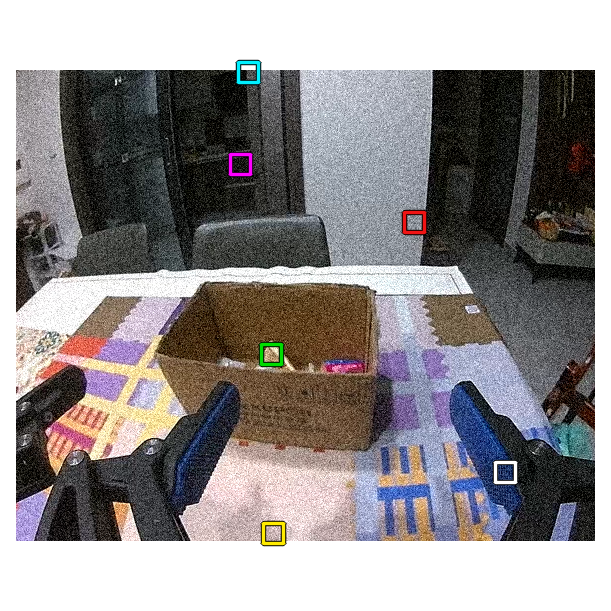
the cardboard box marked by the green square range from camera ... 42.4 cm
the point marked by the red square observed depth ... 140.6 cm
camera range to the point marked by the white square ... 6.0 cm
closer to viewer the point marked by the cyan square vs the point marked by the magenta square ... The point marked by the cyan square
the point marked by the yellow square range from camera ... 26.4 cm
